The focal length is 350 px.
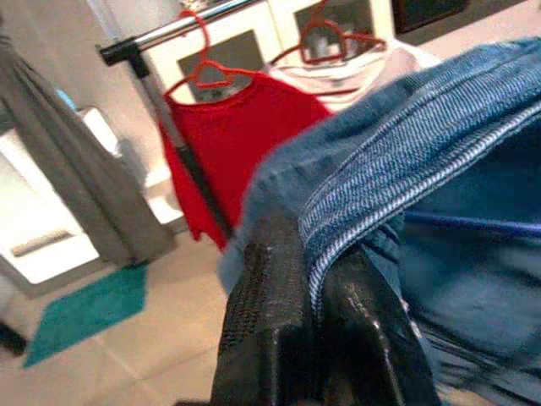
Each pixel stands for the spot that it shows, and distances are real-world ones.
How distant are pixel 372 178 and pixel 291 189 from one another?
0.053 metres

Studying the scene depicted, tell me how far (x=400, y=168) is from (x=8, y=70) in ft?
4.412

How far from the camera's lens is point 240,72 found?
0.494 meters

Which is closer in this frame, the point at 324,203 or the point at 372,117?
the point at 324,203

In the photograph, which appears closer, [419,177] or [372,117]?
[419,177]

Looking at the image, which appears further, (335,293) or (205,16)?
(205,16)

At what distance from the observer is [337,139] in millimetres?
120

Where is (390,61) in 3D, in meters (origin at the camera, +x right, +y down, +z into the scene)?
(0.172, -0.210, 0.511)

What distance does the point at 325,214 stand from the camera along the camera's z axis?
7.5 cm

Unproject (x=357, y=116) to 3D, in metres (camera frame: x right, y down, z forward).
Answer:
(0.028, -0.029, 0.117)

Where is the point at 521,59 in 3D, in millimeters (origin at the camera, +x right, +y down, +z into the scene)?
(55, -32, 77)

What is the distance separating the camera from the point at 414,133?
73mm

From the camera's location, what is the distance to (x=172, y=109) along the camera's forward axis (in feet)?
1.983

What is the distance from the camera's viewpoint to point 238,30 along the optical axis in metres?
0.925

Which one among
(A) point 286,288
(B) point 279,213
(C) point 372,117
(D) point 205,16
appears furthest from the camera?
(D) point 205,16

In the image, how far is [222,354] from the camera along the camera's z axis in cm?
6.0

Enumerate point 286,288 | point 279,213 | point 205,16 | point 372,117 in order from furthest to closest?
point 205,16
point 372,117
point 279,213
point 286,288

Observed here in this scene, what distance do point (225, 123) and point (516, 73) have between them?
51.2 cm

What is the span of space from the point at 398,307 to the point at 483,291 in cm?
9.1

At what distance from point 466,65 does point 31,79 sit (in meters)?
1.327

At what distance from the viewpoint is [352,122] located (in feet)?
0.385

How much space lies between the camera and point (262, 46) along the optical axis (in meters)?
0.962
